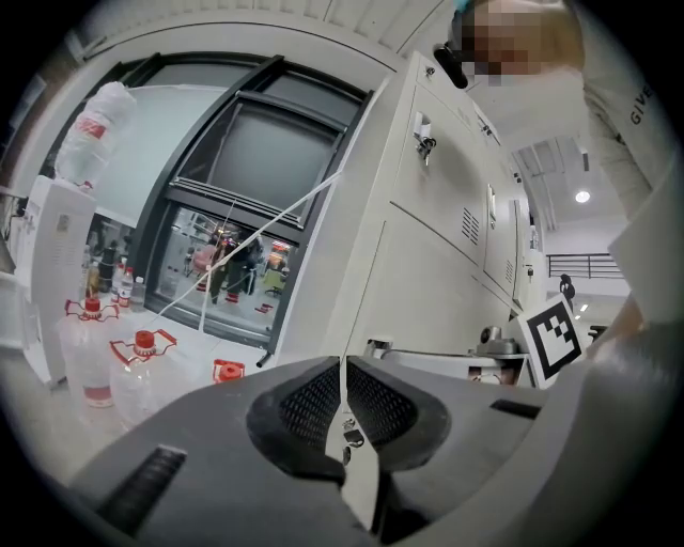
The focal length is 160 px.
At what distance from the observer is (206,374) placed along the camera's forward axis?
0.437m

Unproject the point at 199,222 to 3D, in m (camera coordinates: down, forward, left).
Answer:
(-0.296, 0.714, 0.817)

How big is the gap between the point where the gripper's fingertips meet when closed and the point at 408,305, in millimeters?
138

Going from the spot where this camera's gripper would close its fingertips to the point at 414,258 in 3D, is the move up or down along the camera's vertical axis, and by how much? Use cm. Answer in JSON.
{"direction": "up", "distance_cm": 7.7}

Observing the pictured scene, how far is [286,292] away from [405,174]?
78.5 cm

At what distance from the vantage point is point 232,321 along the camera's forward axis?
32.14 inches

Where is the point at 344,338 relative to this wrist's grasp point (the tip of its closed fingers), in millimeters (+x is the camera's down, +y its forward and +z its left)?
(22, 74, 6)

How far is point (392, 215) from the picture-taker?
0.207 meters

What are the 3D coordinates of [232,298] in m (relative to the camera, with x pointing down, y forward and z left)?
(0.138, 0.819, 0.638)

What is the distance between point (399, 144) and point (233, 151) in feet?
3.779

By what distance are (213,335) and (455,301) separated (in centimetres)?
108.0

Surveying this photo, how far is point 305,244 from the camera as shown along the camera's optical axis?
2.797 feet

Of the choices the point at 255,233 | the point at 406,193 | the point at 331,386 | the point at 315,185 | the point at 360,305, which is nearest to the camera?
the point at 331,386

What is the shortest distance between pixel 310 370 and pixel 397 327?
15.9 centimetres

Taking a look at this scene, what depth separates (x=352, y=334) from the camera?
0.188 metres

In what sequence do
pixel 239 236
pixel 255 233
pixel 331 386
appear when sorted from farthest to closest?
pixel 239 236 → pixel 255 233 → pixel 331 386

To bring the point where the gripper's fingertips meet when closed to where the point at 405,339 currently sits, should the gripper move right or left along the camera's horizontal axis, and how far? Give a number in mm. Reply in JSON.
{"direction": "right", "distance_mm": 83}

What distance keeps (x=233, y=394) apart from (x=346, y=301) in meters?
0.145

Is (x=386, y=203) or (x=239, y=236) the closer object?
(x=386, y=203)

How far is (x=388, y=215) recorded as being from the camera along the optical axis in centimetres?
20.5

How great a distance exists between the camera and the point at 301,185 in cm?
91.0

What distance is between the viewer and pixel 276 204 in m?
0.866

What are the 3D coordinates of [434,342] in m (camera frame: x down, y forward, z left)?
(0.115, 0.241, -0.155)

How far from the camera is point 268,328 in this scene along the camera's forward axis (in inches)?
34.74

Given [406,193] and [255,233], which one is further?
[255,233]

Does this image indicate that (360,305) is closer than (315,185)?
Yes

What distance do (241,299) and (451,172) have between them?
1.055 m
